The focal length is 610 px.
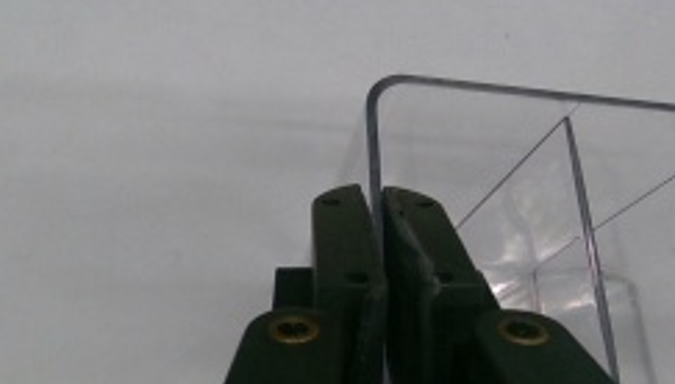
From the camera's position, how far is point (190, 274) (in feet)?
0.641

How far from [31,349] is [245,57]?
12.6cm

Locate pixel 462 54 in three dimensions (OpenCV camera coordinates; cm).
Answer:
(5.1, -5.6, 25.2)

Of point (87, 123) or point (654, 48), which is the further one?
point (654, 48)

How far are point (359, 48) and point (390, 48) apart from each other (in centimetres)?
1.3

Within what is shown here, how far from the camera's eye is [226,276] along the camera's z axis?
0.197m

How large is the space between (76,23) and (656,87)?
0.237m

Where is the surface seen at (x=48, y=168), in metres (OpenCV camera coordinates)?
(-0.097, -0.008, 0.201)

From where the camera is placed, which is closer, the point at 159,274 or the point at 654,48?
the point at 159,274

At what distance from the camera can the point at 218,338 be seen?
189mm

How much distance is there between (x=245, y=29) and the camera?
0.238m

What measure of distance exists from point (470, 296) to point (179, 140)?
6.10 inches

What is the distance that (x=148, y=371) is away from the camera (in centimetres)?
18.1

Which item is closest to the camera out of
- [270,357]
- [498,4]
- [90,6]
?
[270,357]

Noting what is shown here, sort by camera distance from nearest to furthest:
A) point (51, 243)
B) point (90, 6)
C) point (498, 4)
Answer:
point (51, 243) < point (90, 6) < point (498, 4)

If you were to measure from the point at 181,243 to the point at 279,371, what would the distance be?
0.458 ft

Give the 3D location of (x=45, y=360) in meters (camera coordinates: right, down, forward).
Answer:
(-0.088, 0.051, 0.177)

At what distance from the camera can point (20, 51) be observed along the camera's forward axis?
0.710 feet

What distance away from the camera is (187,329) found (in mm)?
188

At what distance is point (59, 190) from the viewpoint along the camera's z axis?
7.82 inches

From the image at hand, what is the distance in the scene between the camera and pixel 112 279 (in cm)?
19.0

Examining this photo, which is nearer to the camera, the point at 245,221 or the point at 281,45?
the point at 245,221

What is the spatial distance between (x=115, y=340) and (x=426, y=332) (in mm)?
132
